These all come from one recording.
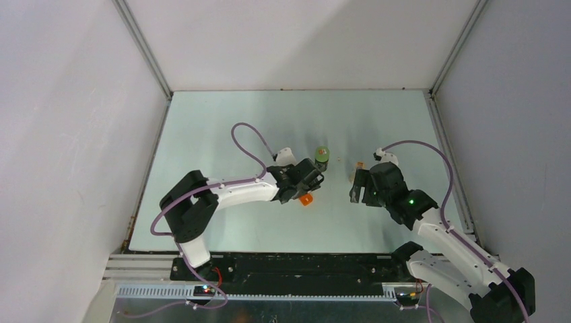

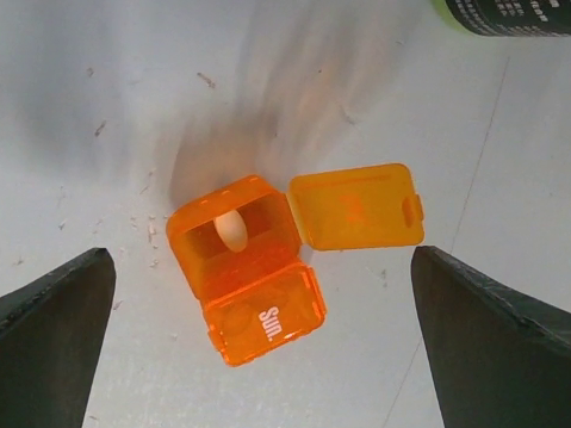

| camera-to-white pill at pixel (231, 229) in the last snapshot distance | 17.0 cm |
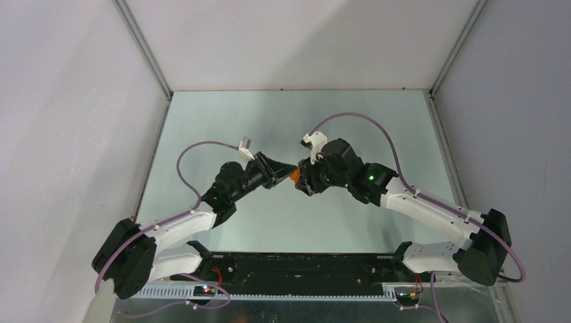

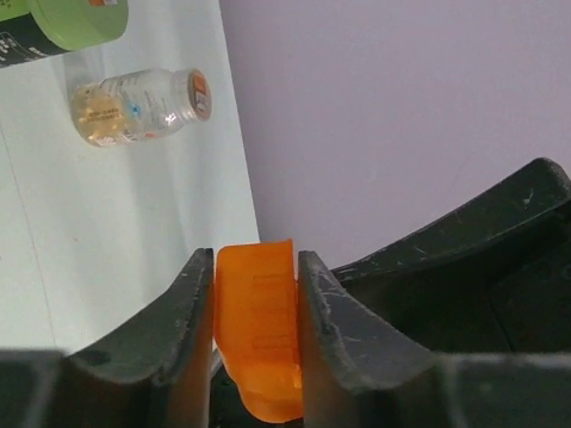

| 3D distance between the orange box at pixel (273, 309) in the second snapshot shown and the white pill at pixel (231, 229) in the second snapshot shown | 3.0 cm |
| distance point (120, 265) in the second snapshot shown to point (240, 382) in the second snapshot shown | 7.2 cm |
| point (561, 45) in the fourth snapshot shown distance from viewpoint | 66.5 cm |
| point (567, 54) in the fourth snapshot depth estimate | 66.6 cm |
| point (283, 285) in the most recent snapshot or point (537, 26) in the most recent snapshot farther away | point (537, 26) in the most recent snapshot |
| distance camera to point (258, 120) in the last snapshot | 78.5 cm |
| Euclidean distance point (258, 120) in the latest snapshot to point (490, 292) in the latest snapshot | 62.4 cm |
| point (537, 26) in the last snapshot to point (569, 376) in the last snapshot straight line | 74.9 cm |
